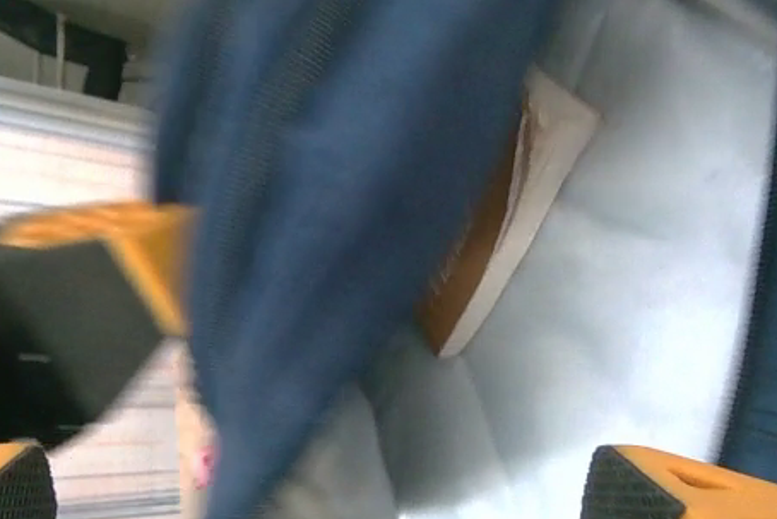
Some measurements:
[request] Left or right of the gripper: the dark brown cover at (x=495, y=232)?
[reply] Right!
[request] By how much should the gripper move forward to bring its tips level with the dark brown cover at (x=495, y=232), in m?
[reply] 0.221 metres.
